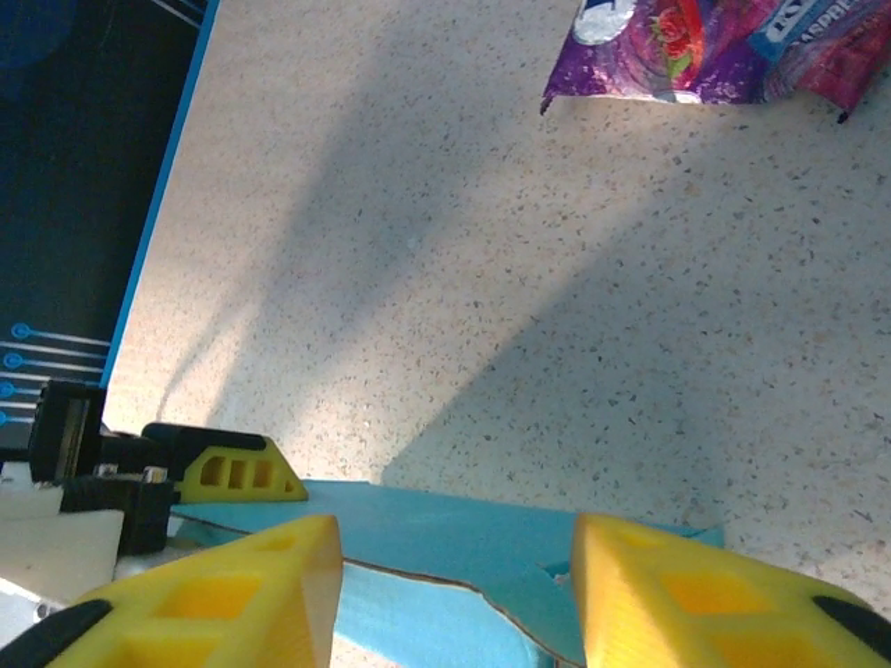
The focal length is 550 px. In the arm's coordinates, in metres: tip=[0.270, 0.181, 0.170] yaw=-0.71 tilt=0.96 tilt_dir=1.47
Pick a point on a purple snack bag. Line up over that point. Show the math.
Purple snack bag: pixel (713, 52)
Going straight down, the gripper lands at: (713, 511)
Error right in the picture ~ 0.030 m
Error up in the picture ~ 0.183 m
Picture right, in the arm's axes = (cos(yaw), sin(yaw)) = (cos(-0.71), sin(-0.71)) = (0.758, -0.652)
Picture up, in the arm's axes = (-sin(yaw), cos(yaw)) = (0.652, 0.758)
Move = error right * picture right + error up * picture up = 0.030 * (0.758, -0.652) + 0.183 * (0.652, 0.758) = (0.142, 0.119) m
Target = tip + move = (0.270, 0.181) + (0.142, 0.119) = (0.412, 0.300) m
Length of the move = sqrt(0.142**2 + 0.119**2) = 0.185 m
Lined up before moving (within 0.02 m)? 0.185 >= 0.02, so no
